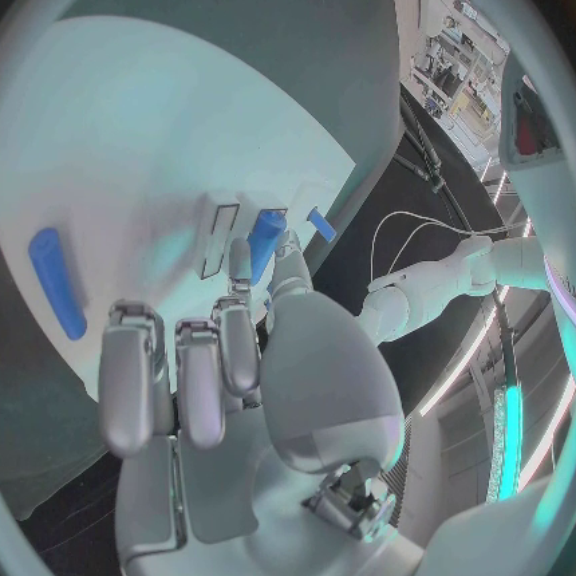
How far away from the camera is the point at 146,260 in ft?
0.283

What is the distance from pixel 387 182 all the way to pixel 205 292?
71.3 cm

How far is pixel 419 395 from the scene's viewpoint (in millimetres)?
947

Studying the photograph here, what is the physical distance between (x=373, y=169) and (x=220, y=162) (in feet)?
1.514

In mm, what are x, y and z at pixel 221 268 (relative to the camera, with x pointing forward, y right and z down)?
(143, -55, -13)

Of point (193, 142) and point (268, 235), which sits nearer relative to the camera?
point (193, 142)

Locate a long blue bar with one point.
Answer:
(56,283)

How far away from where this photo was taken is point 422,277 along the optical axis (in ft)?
1.082

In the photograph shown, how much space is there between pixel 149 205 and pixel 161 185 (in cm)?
1.0

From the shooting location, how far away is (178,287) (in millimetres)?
127

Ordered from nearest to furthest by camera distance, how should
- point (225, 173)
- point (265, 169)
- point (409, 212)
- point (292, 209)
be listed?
point (225, 173) → point (265, 169) → point (292, 209) → point (409, 212)

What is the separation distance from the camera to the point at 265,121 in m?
0.096

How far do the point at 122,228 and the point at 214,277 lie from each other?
105mm

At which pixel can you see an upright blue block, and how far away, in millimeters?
(267, 240), 139 millimeters

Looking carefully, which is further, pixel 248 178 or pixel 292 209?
pixel 292 209

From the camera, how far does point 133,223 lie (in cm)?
6.7

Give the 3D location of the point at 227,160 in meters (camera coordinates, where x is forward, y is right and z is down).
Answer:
(0.093, -0.035, -0.061)

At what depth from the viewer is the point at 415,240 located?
60.4cm

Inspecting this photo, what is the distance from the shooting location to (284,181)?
0.156 meters
